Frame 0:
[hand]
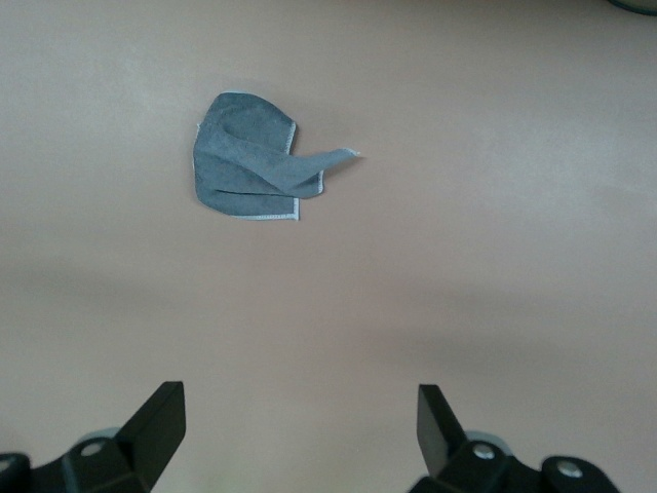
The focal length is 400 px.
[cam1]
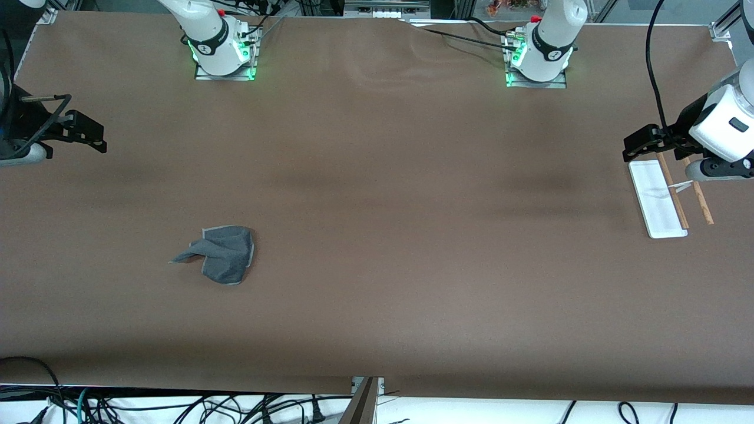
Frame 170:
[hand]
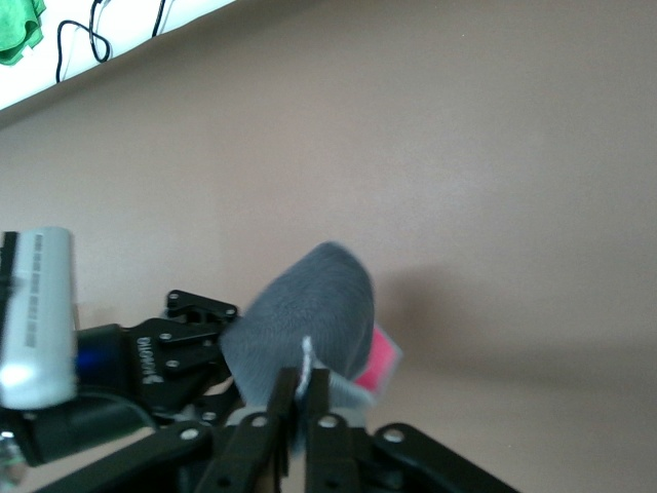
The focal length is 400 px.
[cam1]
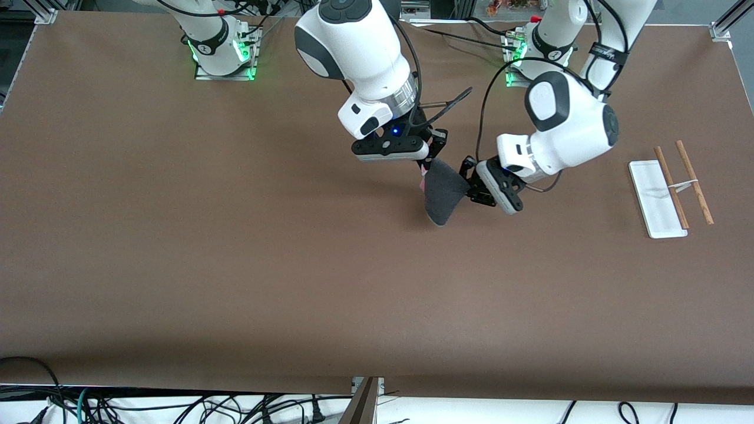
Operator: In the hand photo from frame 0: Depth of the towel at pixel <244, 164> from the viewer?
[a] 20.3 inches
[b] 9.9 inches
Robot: a
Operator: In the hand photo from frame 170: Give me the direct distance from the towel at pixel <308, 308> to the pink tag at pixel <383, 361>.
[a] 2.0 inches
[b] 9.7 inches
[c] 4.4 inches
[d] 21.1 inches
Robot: c
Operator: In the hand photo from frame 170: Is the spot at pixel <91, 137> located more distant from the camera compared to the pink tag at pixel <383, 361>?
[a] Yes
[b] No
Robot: a
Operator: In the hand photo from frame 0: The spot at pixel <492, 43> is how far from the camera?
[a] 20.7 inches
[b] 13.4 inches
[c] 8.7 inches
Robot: a
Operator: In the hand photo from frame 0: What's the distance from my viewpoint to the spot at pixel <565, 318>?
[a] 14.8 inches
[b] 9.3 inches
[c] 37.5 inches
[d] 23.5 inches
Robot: d
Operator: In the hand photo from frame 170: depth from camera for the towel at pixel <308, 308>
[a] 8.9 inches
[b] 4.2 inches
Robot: a
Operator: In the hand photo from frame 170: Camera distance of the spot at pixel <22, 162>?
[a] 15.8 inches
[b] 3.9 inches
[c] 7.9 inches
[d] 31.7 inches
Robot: d
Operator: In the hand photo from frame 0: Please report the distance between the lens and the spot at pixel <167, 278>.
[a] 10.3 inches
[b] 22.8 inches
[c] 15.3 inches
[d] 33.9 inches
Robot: b
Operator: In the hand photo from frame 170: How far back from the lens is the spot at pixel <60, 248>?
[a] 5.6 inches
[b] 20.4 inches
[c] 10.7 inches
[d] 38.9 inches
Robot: c
